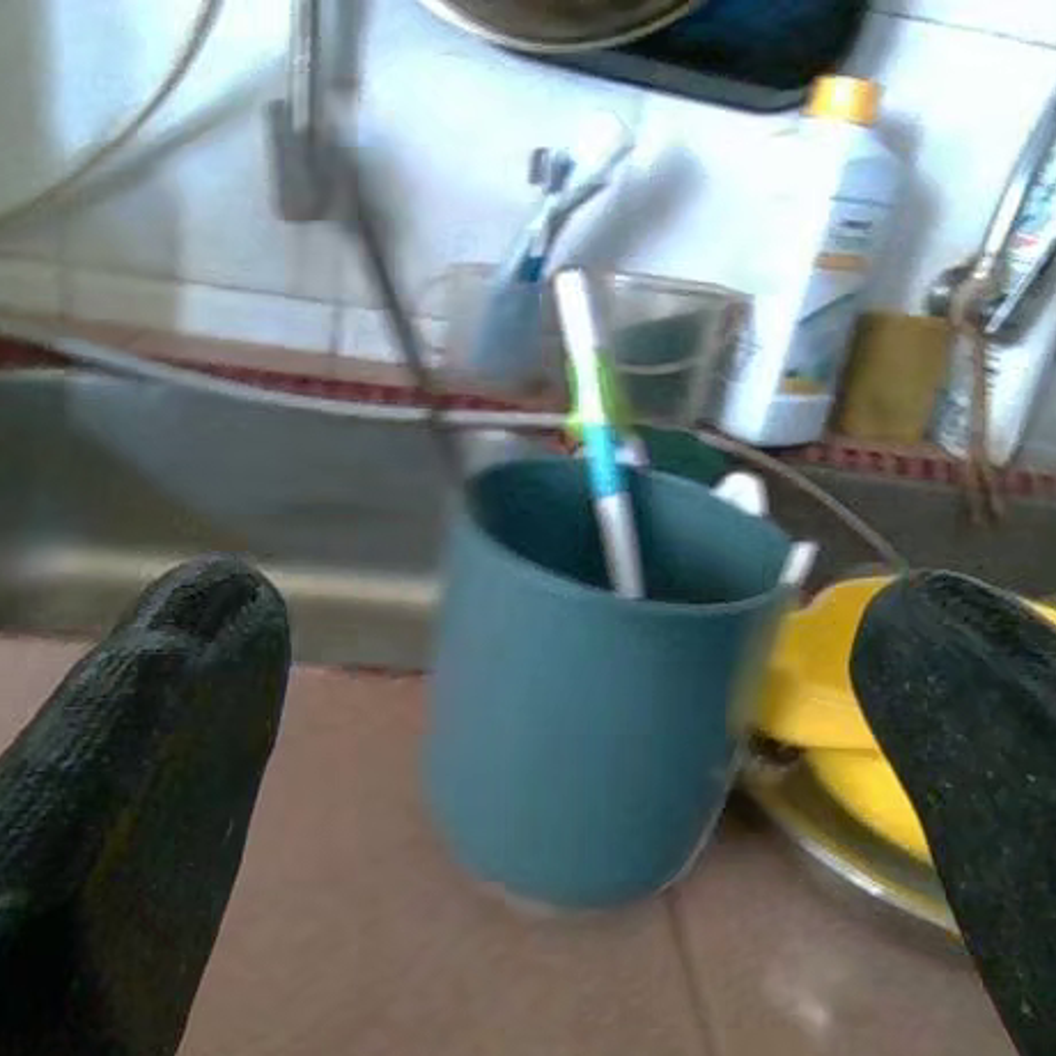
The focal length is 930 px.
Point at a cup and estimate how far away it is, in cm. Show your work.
Position in the image: (584, 692)
Edges: (441, 610), (740, 714)
Size in pixels = √((740 - 441)² + (714 - 610)²) = 317 px
Real size ≈ 7.1 cm
Distance from the camera = focal length · real size / size in pixels = 930 · 7.1 / 317 = 20.8 cm
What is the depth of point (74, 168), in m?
0.59
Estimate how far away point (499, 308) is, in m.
0.59
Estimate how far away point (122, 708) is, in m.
0.07
